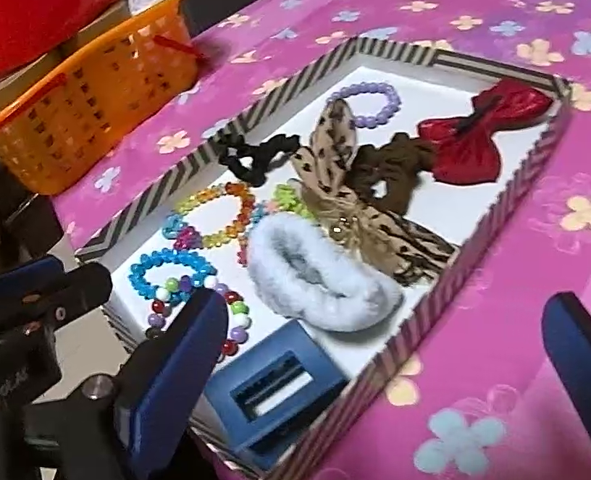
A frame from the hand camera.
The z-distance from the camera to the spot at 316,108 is 0.394 m.
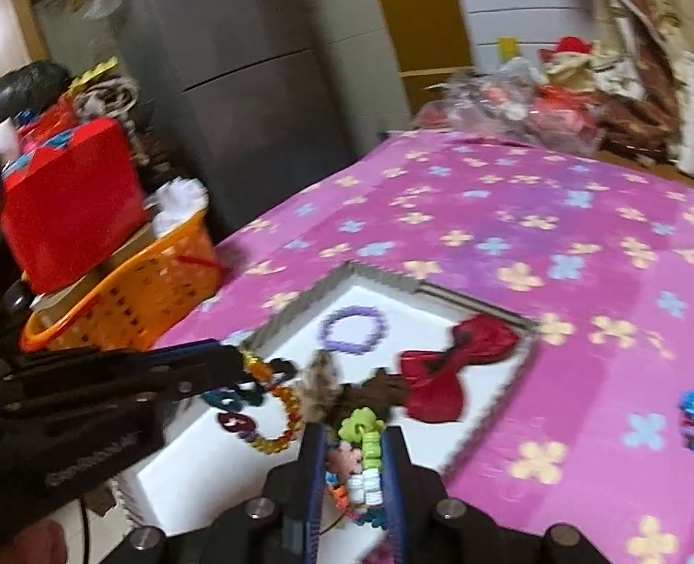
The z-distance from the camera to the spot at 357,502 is 0.107 m.
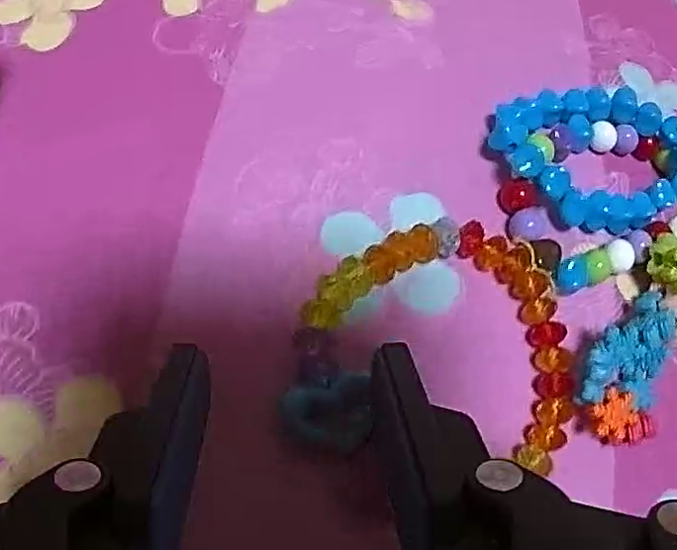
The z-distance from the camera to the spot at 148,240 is 0.138 m.
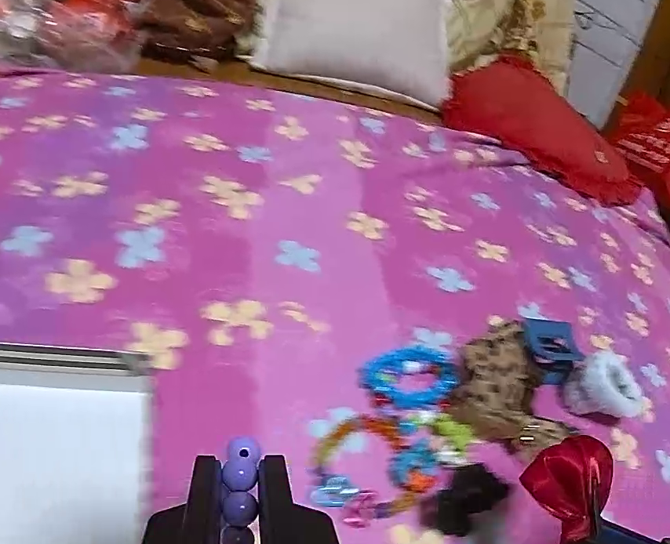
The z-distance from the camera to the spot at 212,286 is 0.347 m.
